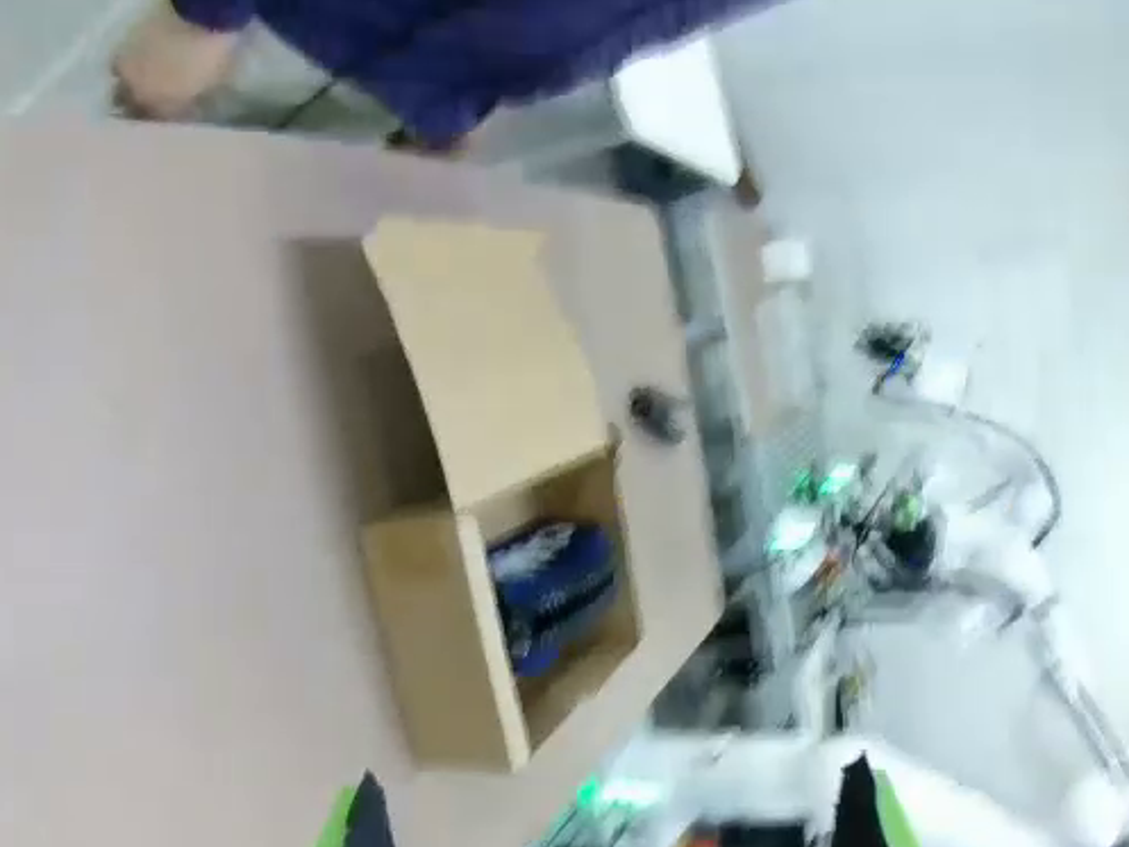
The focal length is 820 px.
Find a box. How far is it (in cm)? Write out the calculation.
Location: (491, 348)
Opposite edges: (453, 226), (524, 761)
Span in the image = sqrt((524 - 453)^2 + (761 - 226)^2) = 540 px
Actual span: about 37.7 cm
Depth = focal length * actual span / span in the image = 820 * 37.7 / 540 = 57.2 cm
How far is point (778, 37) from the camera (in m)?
2.88
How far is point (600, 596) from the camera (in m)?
0.64
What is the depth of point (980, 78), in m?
2.58
